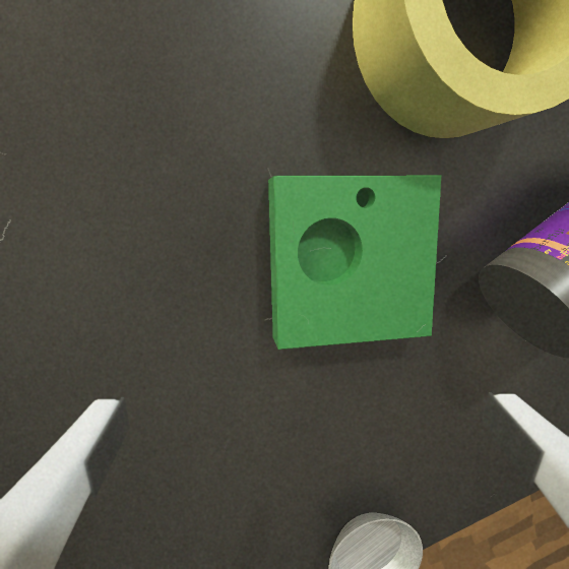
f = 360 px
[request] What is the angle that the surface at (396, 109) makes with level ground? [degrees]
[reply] 90 deg.
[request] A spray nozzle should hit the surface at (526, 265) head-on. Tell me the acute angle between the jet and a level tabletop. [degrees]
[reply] 19 deg.
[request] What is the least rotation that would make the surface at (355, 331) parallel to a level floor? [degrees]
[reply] 0 deg.
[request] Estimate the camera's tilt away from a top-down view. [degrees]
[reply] 15 deg.
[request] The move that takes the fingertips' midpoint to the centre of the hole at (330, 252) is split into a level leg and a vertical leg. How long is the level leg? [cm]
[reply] 4 centimetres.
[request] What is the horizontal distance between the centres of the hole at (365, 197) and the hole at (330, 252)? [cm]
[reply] 3 centimetres.
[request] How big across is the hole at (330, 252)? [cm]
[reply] 3 centimetres.
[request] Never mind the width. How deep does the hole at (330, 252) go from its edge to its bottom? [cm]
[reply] 1 centimetre.
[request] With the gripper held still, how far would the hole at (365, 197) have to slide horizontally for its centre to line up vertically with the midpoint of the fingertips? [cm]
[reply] 7 centimetres.
